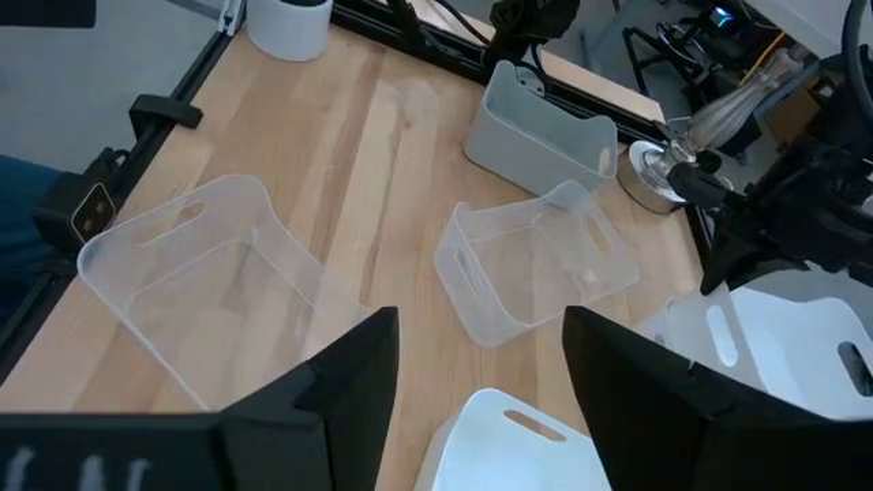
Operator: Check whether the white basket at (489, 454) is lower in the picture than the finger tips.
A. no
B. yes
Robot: B.
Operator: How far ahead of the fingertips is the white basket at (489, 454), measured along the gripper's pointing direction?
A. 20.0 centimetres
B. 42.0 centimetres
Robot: A.
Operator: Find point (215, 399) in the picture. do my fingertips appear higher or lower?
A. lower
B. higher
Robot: B.
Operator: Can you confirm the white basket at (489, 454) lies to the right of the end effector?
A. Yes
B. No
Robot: A.
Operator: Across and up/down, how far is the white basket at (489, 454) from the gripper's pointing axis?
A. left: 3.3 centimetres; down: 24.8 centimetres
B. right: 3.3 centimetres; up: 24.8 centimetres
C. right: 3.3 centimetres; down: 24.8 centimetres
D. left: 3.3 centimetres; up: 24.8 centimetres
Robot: C.
